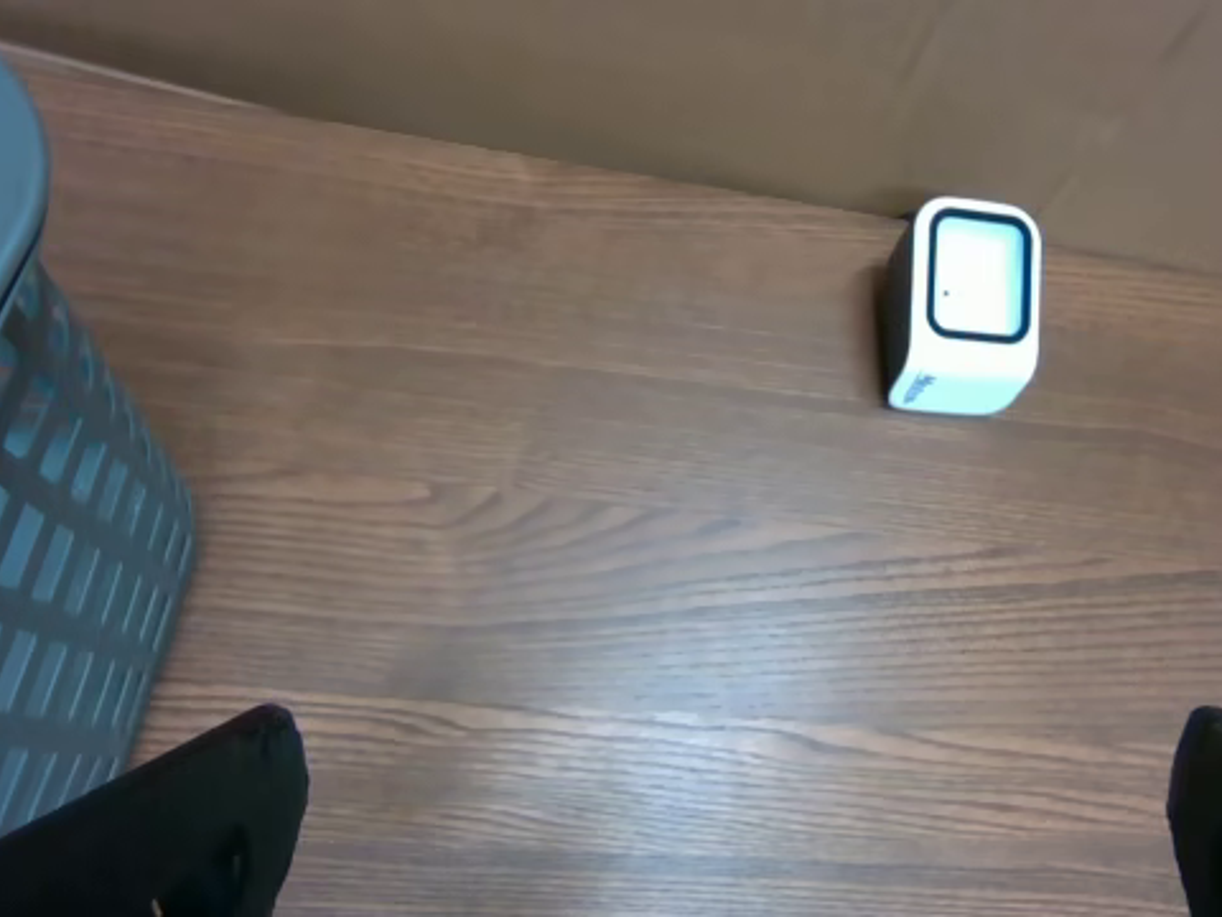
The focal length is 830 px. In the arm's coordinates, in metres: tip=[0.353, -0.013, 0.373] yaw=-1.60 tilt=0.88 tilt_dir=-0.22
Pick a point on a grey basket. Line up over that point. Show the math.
Grey basket: at (49, 508)
Going straight down, the gripper lands at: (562, 798)
Error right in the picture ~ -0.192 m
Error up in the picture ~ 0.089 m
Picture right, in the arm's axes = (cos(yaw), sin(yaw)) = (cos(-1.60), sin(-1.60)) = (-0.029, -1.000)
Picture up, in the arm's axes = (-sin(yaw), cos(yaw)) = (1.000, -0.029)
Move = error right * picture right + error up * picture up = -0.192 * (-0.029, -1.000) + 0.089 * (1.000, -0.029) = (0.095, 0.189) m
New position = tip + move = (0.353, -0.013) + (0.095, 0.189) = (0.448, 0.176) m
Distance to move = sqrt(0.095**2 + 0.189**2) = 0.212 m
Lined up already (within 0.02 m)? 0.212 >= 0.02, so no
